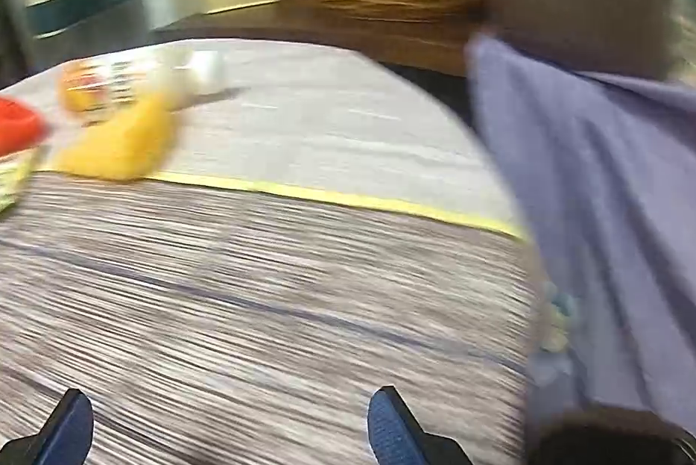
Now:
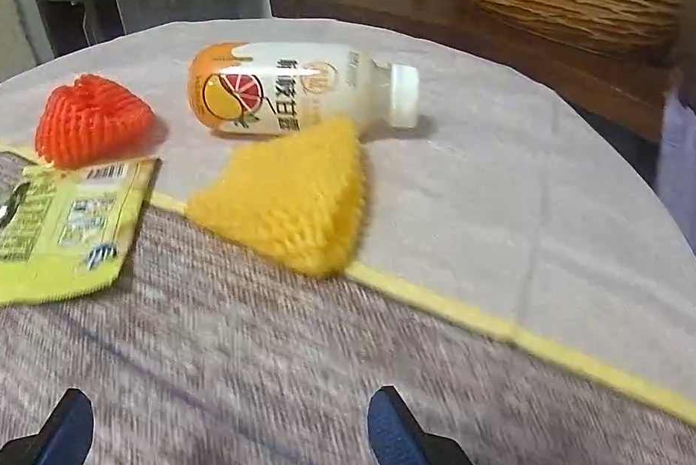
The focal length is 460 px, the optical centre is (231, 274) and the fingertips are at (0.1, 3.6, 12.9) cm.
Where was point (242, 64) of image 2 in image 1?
[91, 70]
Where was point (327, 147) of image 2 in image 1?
[141, 109]
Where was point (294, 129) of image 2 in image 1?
[127, 107]
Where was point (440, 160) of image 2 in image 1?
[236, 108]
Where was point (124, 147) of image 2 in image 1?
[23, 143]
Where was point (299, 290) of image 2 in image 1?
[119, 191]
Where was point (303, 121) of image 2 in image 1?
[134, 101]
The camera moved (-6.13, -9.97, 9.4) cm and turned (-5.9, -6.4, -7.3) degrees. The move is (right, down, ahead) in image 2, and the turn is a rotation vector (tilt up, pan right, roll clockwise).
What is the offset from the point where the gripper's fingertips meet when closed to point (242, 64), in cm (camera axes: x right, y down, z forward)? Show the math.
Match in image 1: (91, 70)
Lens distortion: too large to triangulate
Estimated depth ≈ 25.3 cm
Right of the camera ≈ 0.7 cm
Down from the camera ≈ -12.4 cm
Offset = (right, down, depth) - fingertips = (0.7, -12.4, 25.3) - (0.1, 3.6, 12.9) = (0.6, -16.0, 12.4) cm
If I closed now, would that point be between the fingertips? no
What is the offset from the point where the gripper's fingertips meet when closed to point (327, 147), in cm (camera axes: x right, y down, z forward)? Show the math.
Match in image 1: (141, 109)
Lens distortion: too large to triangulate
Estimated depth ≈ 22.7 cm
Right of the camera ≈ 4.9 cm
Down from the camera ≈ -6.5 cm
Offset = (right, down, depth) - fingertips = (4.9, -6.5, 22.7) - (0.1, 3.6, 12.9) = (4.8, -10.1, 9.8) cm
If I closed now, would that point be between the fingertips? no
